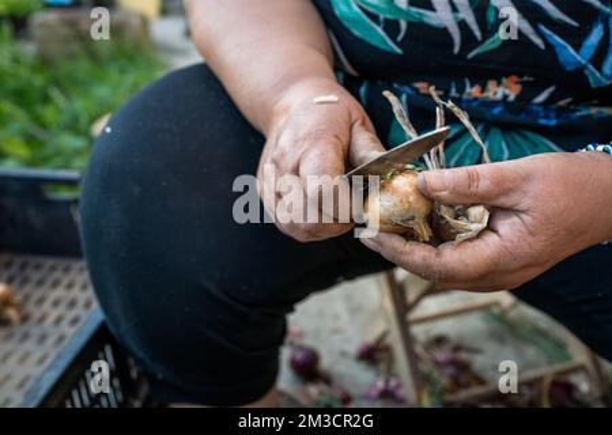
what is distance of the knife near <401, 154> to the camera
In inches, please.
Around 21.2 inches
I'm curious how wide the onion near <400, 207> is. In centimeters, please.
Around 4.2 centimeters
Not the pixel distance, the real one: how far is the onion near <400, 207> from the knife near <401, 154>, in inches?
Around 1.2 inches
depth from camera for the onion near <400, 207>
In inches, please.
Around 21.7 inches
